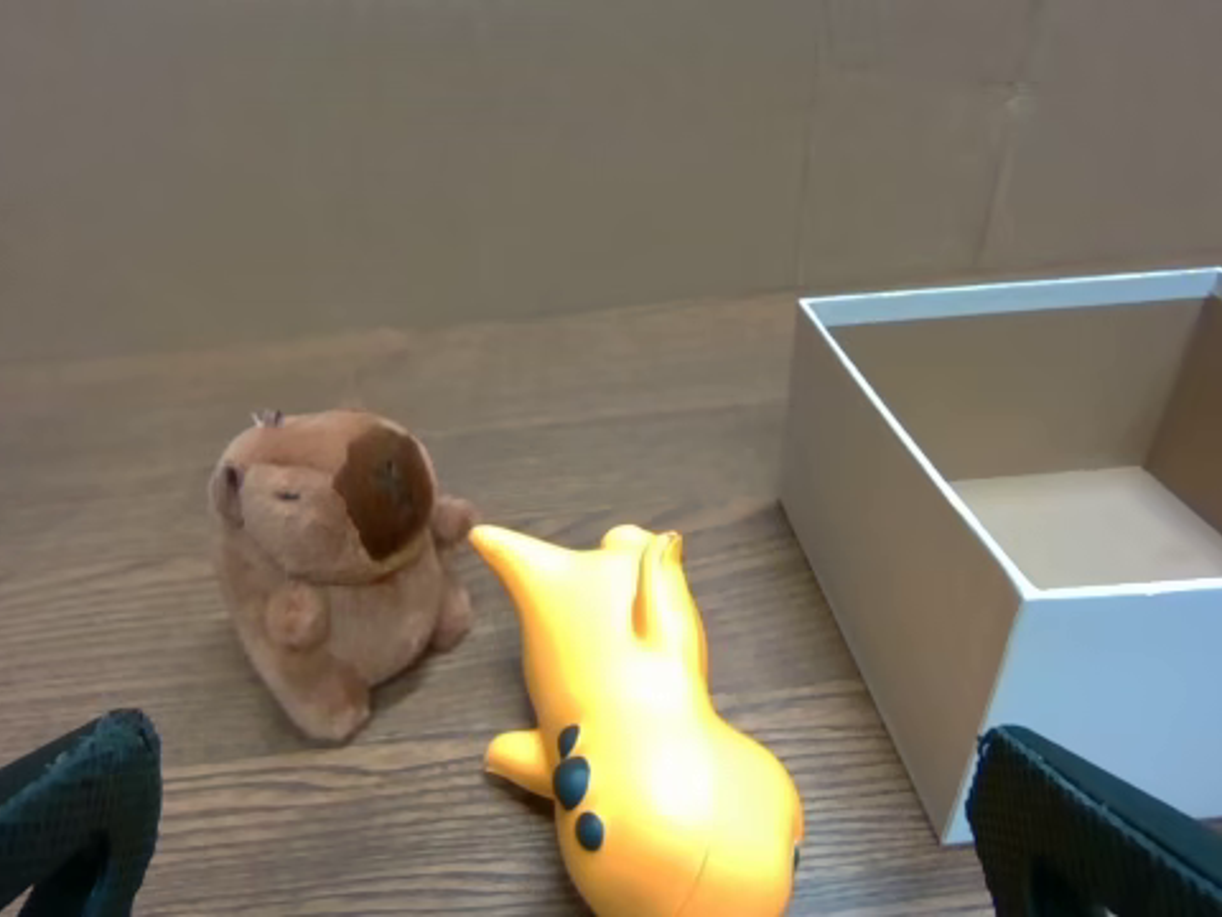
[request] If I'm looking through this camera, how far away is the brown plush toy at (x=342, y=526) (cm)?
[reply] Roughly 25.8 centimetres.
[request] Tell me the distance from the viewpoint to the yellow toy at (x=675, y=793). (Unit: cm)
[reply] It's 20.0 centimetres away.
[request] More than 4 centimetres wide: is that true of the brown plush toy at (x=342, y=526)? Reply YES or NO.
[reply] YES
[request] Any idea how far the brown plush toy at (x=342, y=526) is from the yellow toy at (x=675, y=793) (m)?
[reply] About 0.128 metres.
